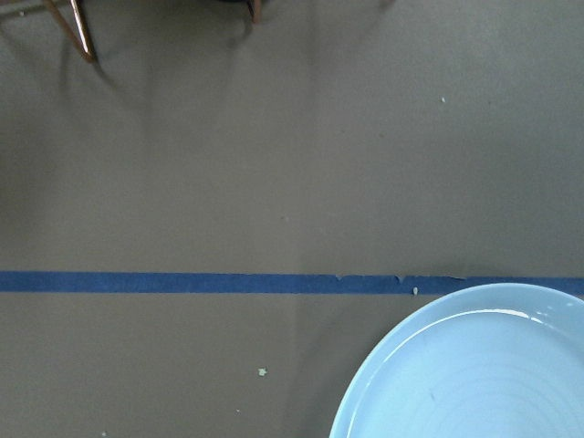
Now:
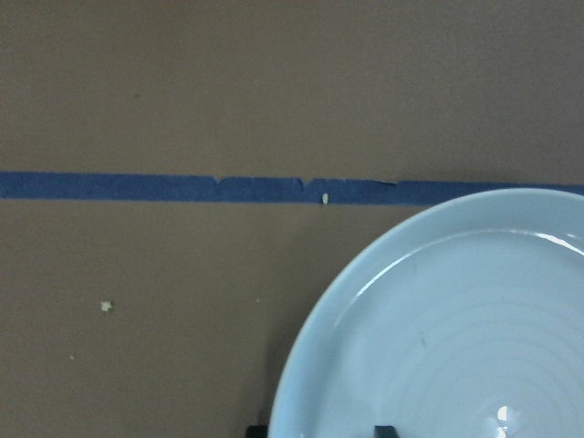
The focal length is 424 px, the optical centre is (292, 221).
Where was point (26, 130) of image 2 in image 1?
[205, 242]
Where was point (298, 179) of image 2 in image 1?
[396, 276]
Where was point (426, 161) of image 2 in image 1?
[486, 262]
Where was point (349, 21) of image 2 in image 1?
[427, 161]
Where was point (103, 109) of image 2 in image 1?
[259, 227]
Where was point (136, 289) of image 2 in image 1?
[283, 359]
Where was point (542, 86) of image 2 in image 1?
[566, 205]
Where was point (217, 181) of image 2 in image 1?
[339, 278]
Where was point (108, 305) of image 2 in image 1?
[263, 371]
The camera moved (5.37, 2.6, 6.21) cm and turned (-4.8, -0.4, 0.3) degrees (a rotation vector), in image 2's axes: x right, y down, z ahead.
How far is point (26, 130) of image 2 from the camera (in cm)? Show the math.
In image 1: (205, 242)
Lens distortion: small
Corrected for the turn = (205, 242) rotated by (4.8, 0.4, -0.3) degrees = (208, 207)
Parallax in x = 208 − 26 = 182 px
Pixels from centre = 208 − 292 = -84 px
Depth = (focal length × move right − pixels from centre × move ahead) / parallax = (424 × 5.37 − (-84) × 6.21) / 182 = (2276.88 − (-521.64)) / 182 = 2798.52 / 182 = 15.4 cm
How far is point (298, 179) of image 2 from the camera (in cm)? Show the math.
In image 1: (396, 276)
Lens distortion: small
Corrected for the turn = (396, 276) rotated by (4.8, 0.4, -0.3) degrees = (399, 240)
Parallax in x = 399 − 298 = 101 px
Pixels from centre = 399 − 292 = 107 px
Depth = (focal length × move right − pixels from centre × move ahead) / parallax = (424 × 5.37 − 107 × 6.21) / 101 = (2276.88 − 664.47) / 101 = 1612.41 / 101 = 16.0 cm
